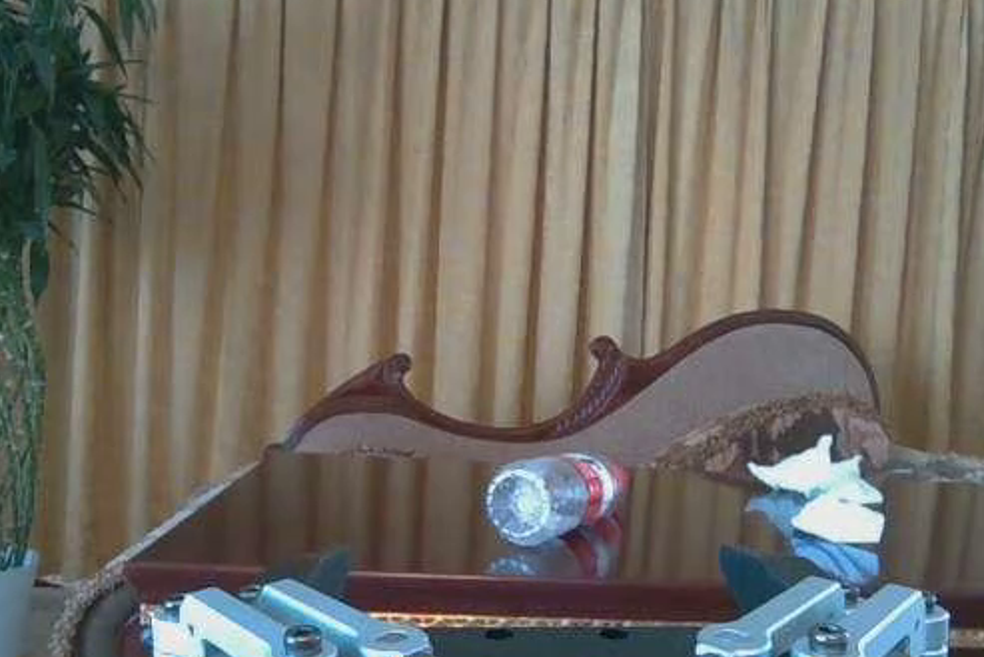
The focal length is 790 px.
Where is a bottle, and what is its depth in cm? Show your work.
Position in the image: (541, 498)
Endpoints: (541, 457), (570, 529)
Apparent size = √((570 − 541)² + (529 − 457)²) = 78 px
True size ≈ 6.1 cm
Distance = focal length × true size ÷ apparent size = 790 × 6.1 ÷ 78 = 61.8 cm
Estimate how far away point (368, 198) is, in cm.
263.3
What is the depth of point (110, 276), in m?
2.578
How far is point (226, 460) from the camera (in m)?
2.622
